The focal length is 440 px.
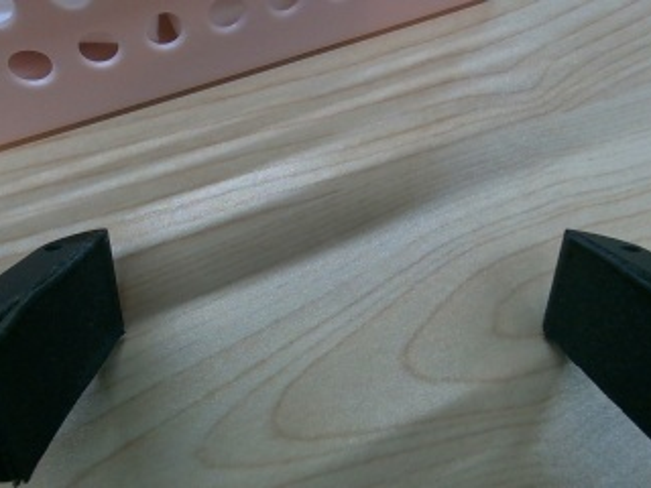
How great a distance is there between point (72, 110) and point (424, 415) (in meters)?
0.108

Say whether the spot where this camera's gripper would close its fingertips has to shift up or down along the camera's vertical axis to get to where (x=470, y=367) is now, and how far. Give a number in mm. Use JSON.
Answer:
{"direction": "down", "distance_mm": 18}

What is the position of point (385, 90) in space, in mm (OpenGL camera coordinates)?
(16, 42, -123)

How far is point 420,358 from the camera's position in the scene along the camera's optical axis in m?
0.094

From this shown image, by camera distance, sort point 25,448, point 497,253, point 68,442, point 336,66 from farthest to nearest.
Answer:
point 336,66 → point 497,253 → point 68,442 → point 25,448

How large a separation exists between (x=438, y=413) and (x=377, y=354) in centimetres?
1.6

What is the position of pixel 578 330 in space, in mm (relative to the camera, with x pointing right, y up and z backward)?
(45, -15, -80)

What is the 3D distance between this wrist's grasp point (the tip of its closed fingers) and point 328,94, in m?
0.049

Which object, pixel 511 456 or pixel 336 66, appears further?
pixel 336 66

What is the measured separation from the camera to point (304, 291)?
0.098 meters

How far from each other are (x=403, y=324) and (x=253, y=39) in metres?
0.079

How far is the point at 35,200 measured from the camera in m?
0.103

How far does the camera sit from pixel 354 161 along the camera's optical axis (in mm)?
113

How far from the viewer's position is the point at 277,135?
0.115 m

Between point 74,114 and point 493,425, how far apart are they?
0.120 m

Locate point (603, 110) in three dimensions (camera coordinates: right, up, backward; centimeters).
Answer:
(7.5, 3.6, -12.5)

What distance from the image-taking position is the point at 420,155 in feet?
0.377

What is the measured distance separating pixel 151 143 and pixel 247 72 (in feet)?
0.110

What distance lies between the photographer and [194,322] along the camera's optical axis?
9.4cm

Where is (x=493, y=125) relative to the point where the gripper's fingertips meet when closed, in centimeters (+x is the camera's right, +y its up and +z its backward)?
(4.2, 3.9, -0.6)

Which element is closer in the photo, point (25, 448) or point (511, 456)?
point (25, 448)

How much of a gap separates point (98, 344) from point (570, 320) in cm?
8.5

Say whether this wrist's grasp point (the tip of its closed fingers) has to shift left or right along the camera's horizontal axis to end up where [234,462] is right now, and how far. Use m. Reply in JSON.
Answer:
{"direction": "left", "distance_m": 0.020}

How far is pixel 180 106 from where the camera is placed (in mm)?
116

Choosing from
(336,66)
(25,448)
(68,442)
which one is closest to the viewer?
(25,448)

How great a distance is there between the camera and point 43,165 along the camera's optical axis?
10.7cm
